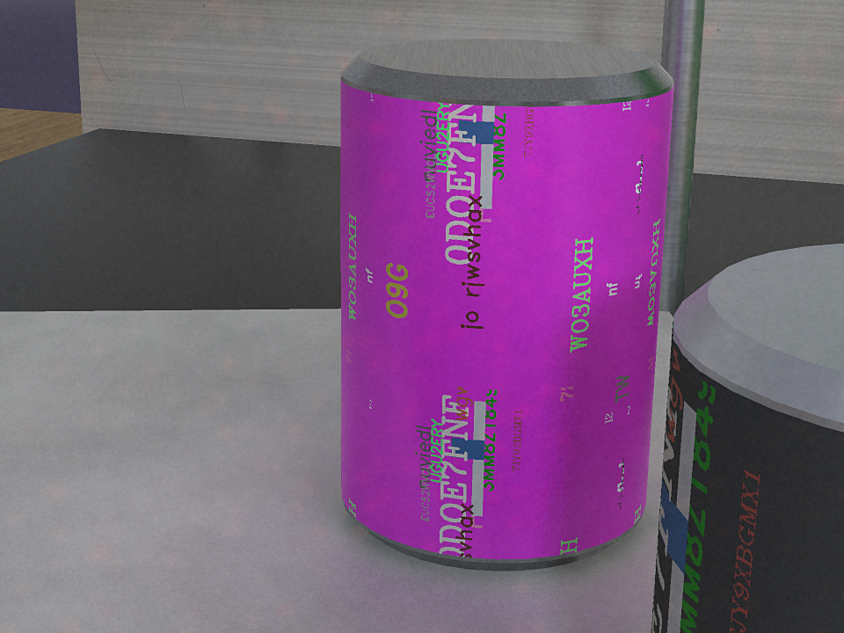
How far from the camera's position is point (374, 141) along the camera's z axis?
1.006 feet

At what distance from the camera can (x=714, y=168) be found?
2.579 feet

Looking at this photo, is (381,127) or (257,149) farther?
(257,149)

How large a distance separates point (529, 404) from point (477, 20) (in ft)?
1.717

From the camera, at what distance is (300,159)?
80.8 centimetres

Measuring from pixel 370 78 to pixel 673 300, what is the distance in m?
0.234

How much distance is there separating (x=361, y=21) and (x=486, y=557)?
1.798 feet

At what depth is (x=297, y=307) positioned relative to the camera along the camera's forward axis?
546 millimetres

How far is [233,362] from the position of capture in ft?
1.499

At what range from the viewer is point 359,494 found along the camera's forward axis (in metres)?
0.336

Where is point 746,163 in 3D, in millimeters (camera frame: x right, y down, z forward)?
(174, -82, 780)

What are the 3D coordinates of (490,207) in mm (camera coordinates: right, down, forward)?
(14, -22, 297)

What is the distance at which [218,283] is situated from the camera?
574 millimetres

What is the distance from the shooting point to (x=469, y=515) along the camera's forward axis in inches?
12.54

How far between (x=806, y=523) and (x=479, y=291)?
0.150 meters

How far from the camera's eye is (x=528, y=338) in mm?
306

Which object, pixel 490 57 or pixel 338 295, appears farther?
pixel 338 295

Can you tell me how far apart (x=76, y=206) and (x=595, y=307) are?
0.439 metres

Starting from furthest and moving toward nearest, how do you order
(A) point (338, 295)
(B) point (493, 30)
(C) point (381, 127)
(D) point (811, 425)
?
(B) point (493, 30), (A) point (338, 295), (C) point (381, 127), (D) point (811, 425)

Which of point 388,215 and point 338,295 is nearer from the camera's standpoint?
point 388,215

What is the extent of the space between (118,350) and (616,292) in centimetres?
20.9

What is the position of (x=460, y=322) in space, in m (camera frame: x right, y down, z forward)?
(0.008, 0.001, 0.306)

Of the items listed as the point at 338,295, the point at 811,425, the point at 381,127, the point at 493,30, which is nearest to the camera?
the point at 811,425
